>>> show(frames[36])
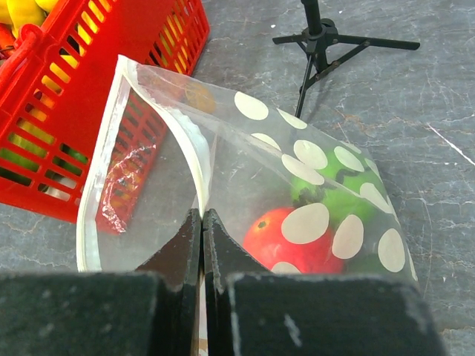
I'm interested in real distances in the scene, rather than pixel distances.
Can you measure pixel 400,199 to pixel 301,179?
approx. 17.8 cm

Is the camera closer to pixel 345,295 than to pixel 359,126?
yes

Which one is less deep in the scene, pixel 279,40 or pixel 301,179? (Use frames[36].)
pixel 301,179

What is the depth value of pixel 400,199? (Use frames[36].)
approx. 33.4 cm

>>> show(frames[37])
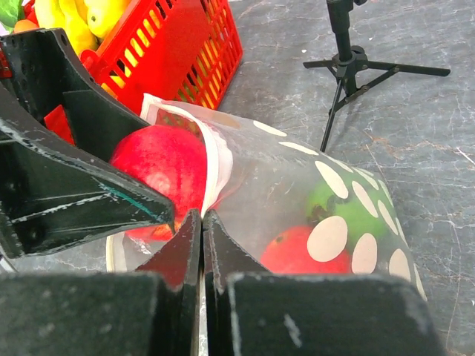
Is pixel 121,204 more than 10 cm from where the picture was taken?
yes

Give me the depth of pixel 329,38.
approx. 52.7 cm

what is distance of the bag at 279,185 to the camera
approx. 18.3 cm

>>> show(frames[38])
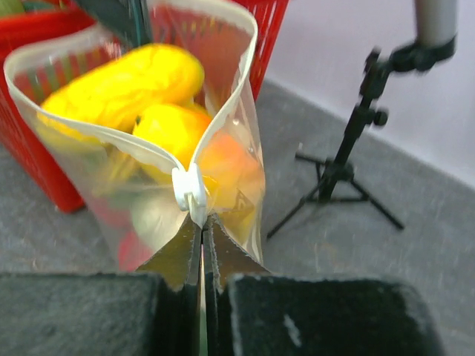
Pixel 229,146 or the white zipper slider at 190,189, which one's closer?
the white zipper slider at 190,189

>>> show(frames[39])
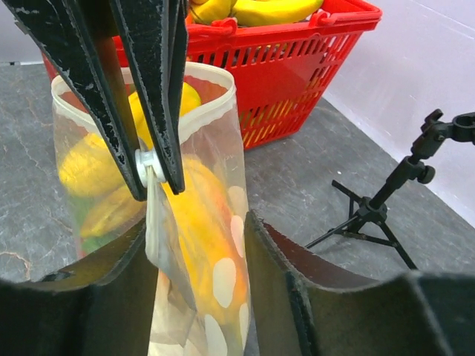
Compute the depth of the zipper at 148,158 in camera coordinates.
approx. 12.0 cm

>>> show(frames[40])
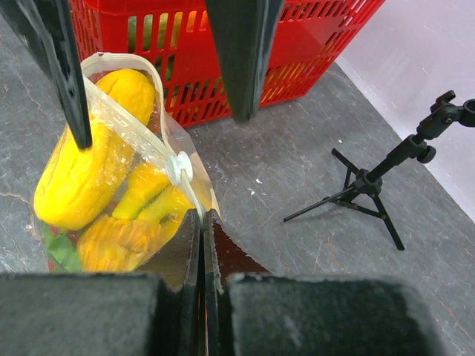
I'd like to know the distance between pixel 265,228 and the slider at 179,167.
approx. 30.7 cm

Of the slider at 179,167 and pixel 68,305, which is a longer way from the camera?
the slider at 179,167

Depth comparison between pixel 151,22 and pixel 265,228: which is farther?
pixel 265,228

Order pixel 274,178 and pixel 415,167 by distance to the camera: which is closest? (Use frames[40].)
pixel 274,178

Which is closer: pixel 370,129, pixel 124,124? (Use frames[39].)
pixel 124,124

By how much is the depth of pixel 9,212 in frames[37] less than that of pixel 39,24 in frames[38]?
8.4 cm

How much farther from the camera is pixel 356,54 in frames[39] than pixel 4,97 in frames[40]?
29.3 cm

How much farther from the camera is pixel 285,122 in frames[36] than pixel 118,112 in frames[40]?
9.6 cm

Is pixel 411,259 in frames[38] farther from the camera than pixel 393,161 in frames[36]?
yes

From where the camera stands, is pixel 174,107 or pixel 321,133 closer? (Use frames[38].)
pixel 174,107

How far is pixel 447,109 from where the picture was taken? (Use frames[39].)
approx. 59.7 cm

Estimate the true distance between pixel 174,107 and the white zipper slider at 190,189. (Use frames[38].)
approx. 10.9 cm

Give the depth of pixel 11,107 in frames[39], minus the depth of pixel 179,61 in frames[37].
8.9 cm

